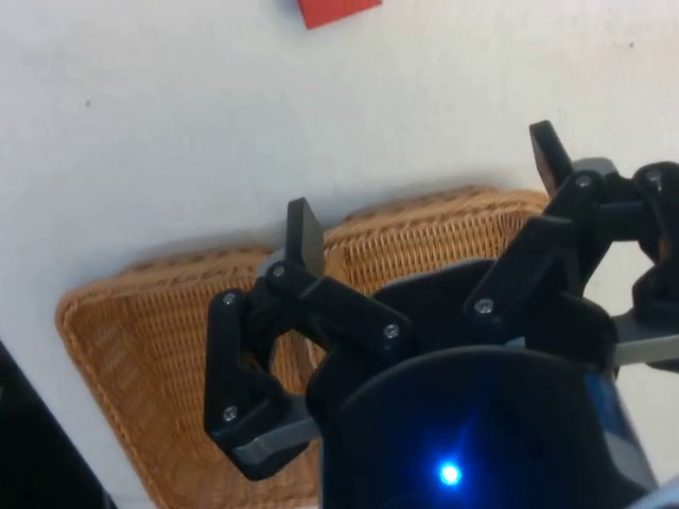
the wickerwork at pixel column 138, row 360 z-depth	58 cm
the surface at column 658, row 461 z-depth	73 cm
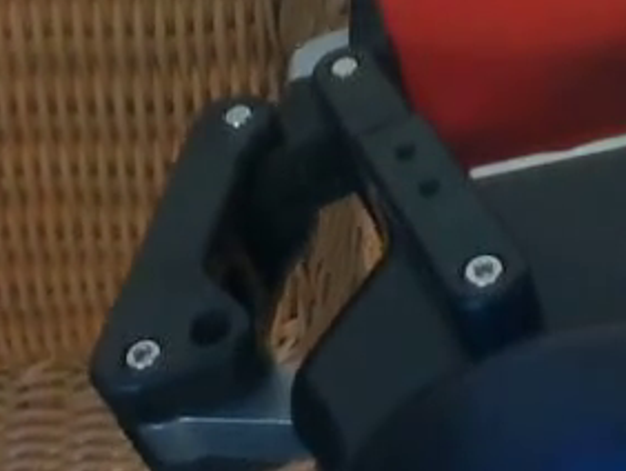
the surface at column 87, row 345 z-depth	46 cm
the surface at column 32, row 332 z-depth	45 cm
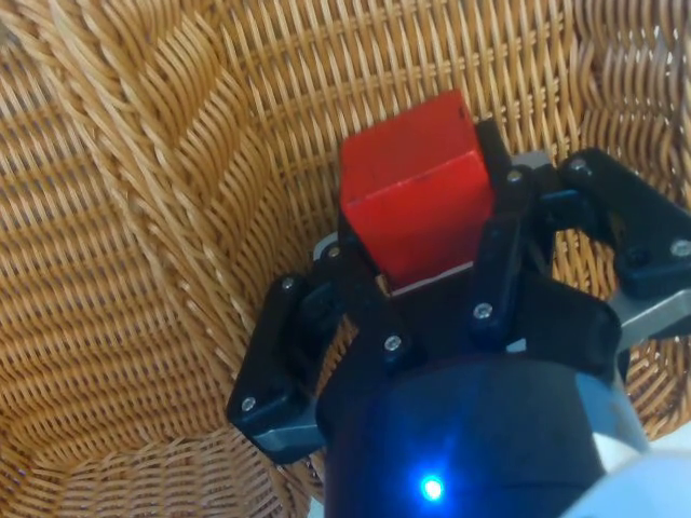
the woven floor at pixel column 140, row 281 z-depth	31 cm
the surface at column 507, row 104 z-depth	26 cm
